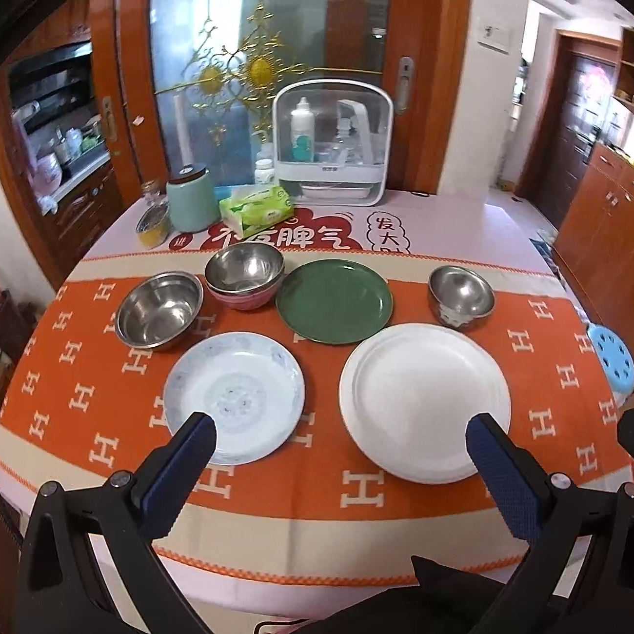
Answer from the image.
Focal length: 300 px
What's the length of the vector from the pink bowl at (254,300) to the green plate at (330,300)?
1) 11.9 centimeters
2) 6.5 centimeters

1)

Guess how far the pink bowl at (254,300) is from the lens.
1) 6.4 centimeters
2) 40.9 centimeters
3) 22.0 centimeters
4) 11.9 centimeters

2)

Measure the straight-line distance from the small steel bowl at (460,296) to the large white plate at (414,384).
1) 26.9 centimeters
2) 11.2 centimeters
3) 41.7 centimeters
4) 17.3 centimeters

4)

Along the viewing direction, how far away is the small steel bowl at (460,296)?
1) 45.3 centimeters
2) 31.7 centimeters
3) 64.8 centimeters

1)

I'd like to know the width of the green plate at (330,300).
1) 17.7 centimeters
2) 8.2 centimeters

1)

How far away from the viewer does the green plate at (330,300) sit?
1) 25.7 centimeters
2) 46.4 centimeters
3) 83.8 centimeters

2)

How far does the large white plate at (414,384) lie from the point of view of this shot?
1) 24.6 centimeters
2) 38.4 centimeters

2)

